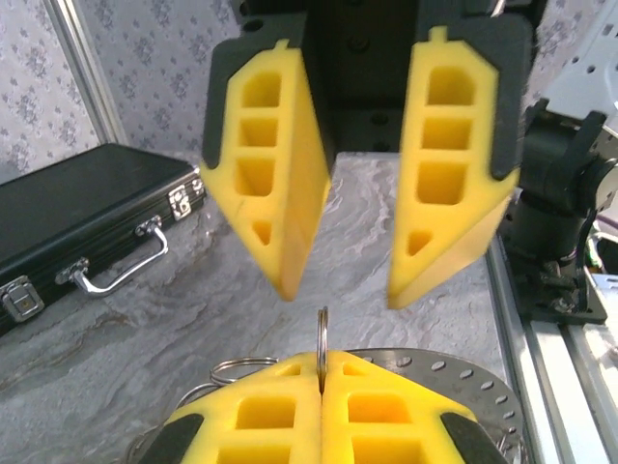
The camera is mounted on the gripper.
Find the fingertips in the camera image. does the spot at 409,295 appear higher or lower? Higher.
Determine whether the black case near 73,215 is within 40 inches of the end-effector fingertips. Yes.
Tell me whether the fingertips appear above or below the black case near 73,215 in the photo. Below.
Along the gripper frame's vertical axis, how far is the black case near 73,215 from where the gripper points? 3.4 inches down.
